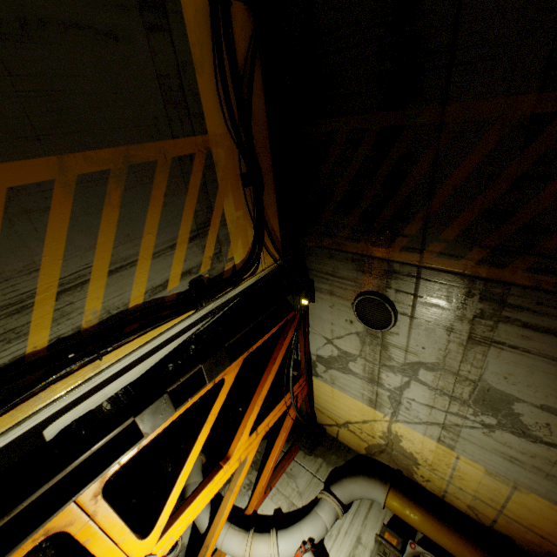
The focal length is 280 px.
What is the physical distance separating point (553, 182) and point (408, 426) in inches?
203

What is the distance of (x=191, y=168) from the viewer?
3303 millimetres

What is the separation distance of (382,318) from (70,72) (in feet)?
16.8

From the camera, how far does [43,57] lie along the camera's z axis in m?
2.14

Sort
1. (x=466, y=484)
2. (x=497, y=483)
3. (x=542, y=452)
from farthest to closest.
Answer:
(x=466, y=484) → (x=497, y=483) → (x=542, y=452)

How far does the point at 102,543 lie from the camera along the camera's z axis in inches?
142

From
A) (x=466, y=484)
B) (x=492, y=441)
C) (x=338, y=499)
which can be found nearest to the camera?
(x=492, y=441)

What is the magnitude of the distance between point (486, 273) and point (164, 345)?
470cm

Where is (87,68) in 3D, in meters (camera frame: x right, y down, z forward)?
(-1.62, -1.78, 2.36)

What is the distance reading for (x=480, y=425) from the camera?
15.8 feet

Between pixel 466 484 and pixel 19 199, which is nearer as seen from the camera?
pixel 19 199

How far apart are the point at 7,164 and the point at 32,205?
0.32 meters

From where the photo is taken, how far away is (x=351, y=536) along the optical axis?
616 cm

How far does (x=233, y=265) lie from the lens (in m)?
4.20

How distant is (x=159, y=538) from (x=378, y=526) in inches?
186

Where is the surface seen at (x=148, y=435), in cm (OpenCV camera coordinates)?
(-172, 208, 369)

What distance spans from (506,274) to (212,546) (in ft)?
23.7

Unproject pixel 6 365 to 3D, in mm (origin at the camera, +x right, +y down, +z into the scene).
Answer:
(-2352, 749, 2408)

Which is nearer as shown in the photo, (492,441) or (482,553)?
(492,441)

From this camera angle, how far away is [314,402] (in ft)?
25.9

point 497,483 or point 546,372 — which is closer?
point 546,372

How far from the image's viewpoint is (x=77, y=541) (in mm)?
4973

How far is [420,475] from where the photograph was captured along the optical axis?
6.39 metres
